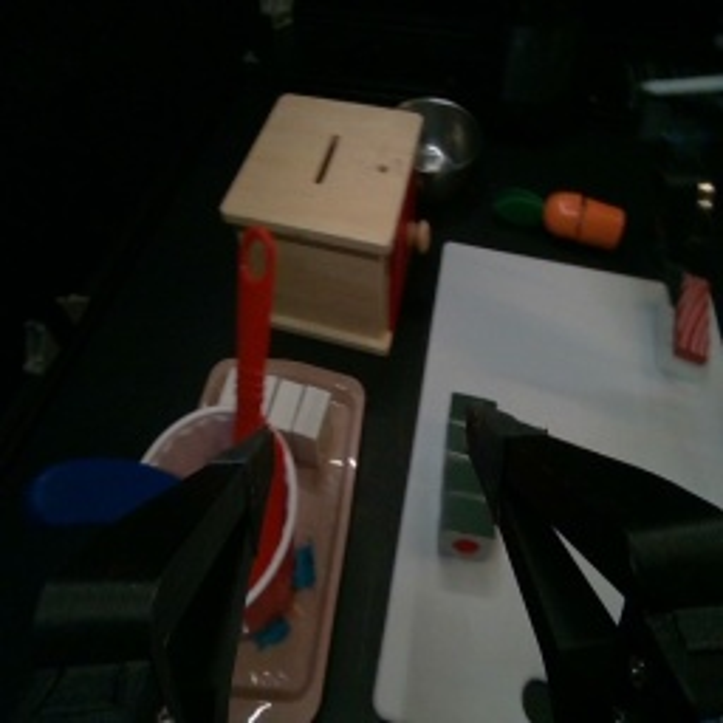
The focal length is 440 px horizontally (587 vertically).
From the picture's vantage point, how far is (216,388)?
412 millimetres

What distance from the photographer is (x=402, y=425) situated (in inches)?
15.61

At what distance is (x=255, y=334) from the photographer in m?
0.260

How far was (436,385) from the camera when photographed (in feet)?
1.357

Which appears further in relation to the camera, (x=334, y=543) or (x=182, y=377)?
(x=182, y=377)

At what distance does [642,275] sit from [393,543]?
1.154 ft

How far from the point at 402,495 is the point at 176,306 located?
0.284 m

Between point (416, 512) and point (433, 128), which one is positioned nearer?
point (416, 512)

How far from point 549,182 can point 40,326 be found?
0.571 meters

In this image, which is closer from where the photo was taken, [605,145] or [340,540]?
[340,540]

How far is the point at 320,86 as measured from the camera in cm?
67.2

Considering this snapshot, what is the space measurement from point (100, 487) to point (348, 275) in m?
0.230

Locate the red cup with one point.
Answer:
(199,467)

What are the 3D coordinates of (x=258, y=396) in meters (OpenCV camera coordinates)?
(-0.062, 0.014, 0.262)

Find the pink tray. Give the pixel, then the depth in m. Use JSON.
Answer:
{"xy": [329, 425], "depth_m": 0.379}

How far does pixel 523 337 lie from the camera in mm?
437

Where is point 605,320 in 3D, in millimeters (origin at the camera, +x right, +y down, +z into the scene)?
(245, -34, 443)

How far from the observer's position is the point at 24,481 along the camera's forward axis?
38.1 centimetres

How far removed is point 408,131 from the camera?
1.386 feet
